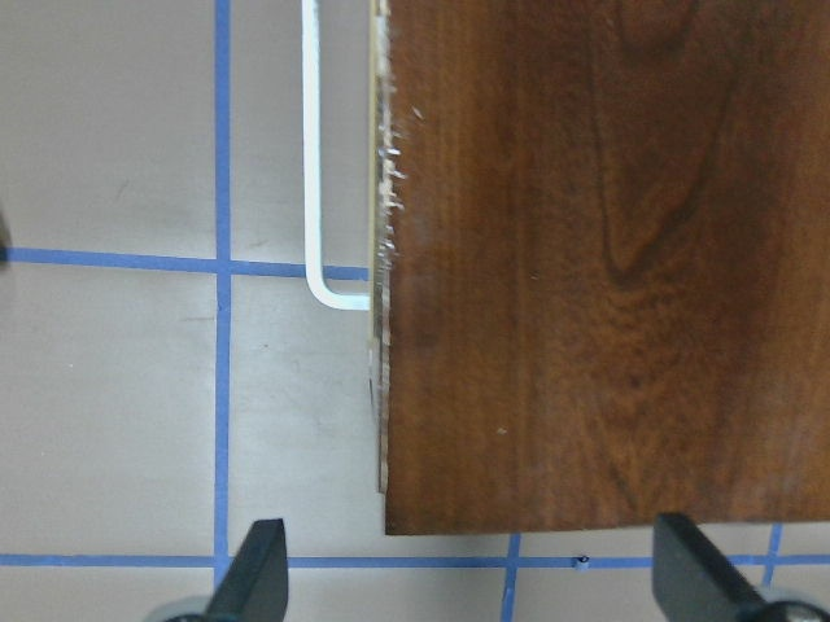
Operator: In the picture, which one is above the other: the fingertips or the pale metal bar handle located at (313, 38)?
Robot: The pale metal bar handle located at (313, 38) appears above the fingertips in the picture.
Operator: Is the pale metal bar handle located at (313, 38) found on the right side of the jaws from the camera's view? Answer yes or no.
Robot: No
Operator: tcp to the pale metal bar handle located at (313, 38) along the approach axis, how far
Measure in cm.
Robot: The remaining forward travel before the fingers are even with the pale metal bar handle located at (313, 38) is 27.9 centimetres.
